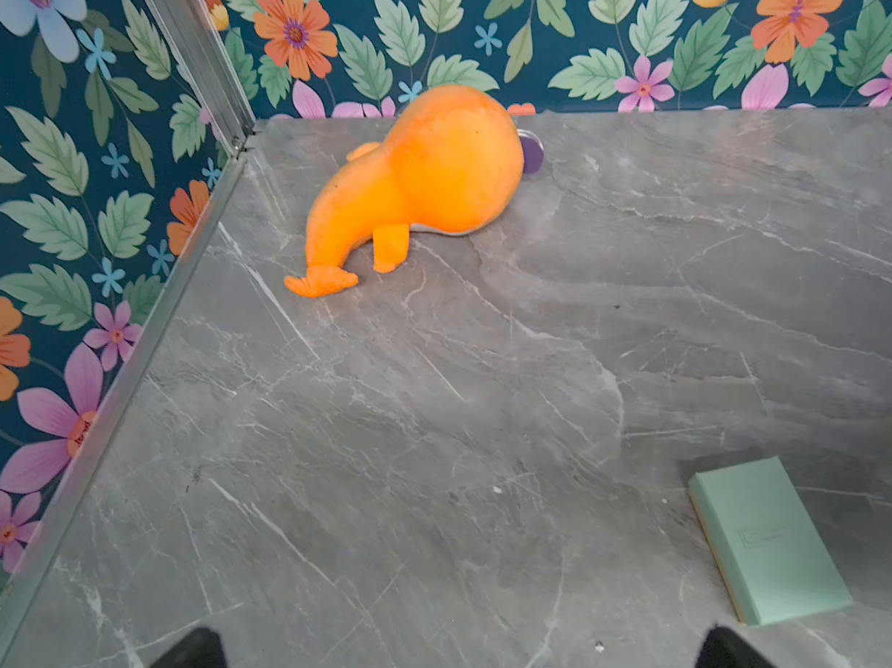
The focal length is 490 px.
How broad is the mint-green box at pixel 780,574 in mm? Number only. Answer: 57
Distance of the mint-green box at pixel 780,574 from the lens in mm? Number only. Answer: 274
